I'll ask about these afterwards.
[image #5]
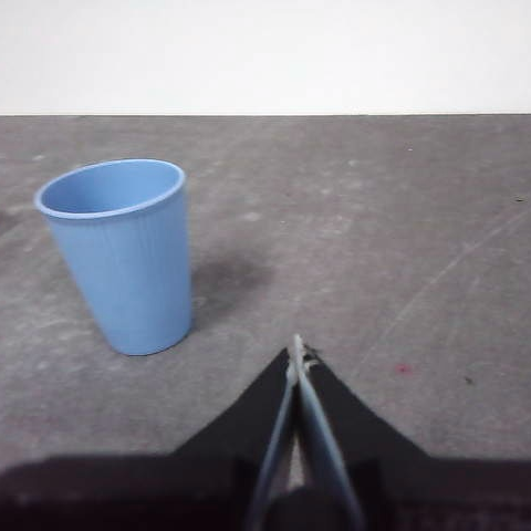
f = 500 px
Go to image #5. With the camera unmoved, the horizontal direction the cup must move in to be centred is right.
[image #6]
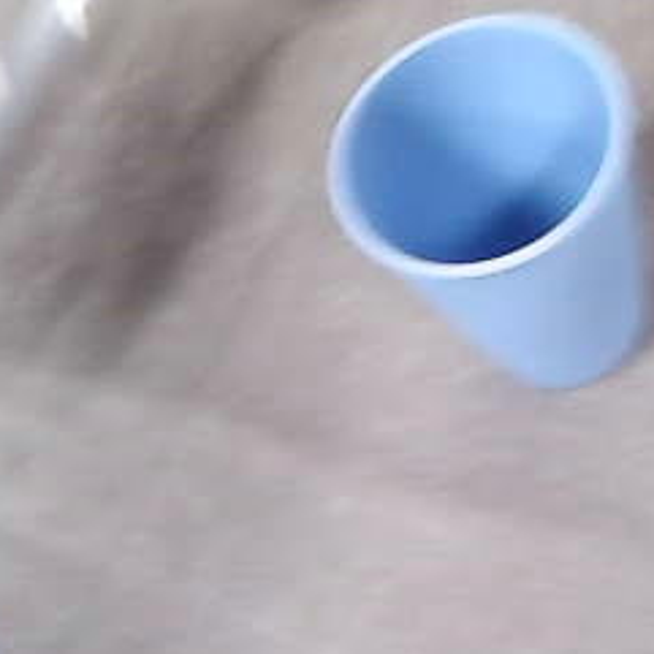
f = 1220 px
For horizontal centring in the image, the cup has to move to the left.
